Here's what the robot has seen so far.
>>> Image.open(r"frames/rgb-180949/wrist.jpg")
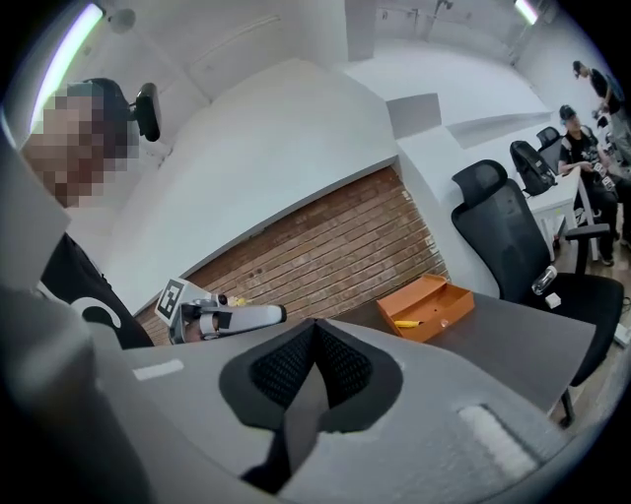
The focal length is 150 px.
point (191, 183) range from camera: 902mm
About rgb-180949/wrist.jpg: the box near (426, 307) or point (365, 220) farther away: point (365, 220)
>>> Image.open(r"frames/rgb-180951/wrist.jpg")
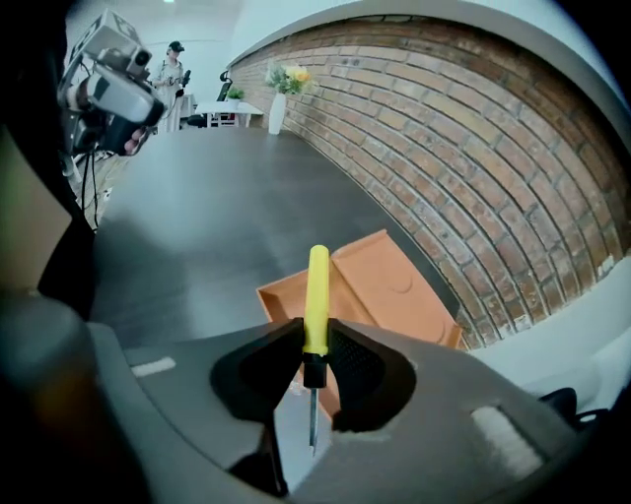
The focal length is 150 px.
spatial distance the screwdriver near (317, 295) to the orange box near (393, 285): 153mm
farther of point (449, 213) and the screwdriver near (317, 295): point (449, 213)
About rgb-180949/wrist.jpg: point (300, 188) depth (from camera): 751mm
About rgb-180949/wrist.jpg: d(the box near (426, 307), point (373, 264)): 399mm
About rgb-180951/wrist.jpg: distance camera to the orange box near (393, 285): 211mm
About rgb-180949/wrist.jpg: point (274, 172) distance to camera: 779mm
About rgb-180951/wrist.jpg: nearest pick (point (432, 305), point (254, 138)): point (432, 305)
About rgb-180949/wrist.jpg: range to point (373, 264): 797mm
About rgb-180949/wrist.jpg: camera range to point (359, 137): 709mm
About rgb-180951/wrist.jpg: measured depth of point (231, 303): 193mm
